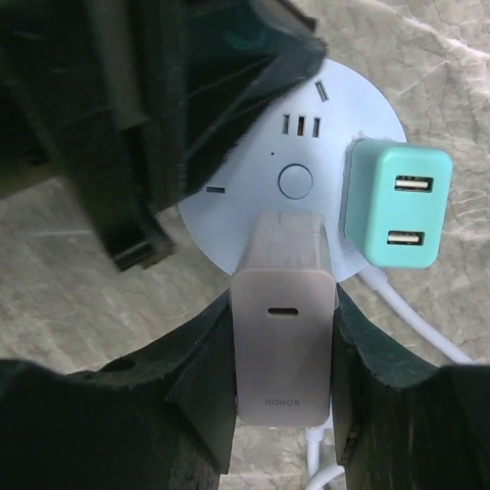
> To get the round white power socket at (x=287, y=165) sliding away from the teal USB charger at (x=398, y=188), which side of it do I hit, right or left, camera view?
Right
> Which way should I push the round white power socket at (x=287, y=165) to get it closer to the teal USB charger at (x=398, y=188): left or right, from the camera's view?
Right
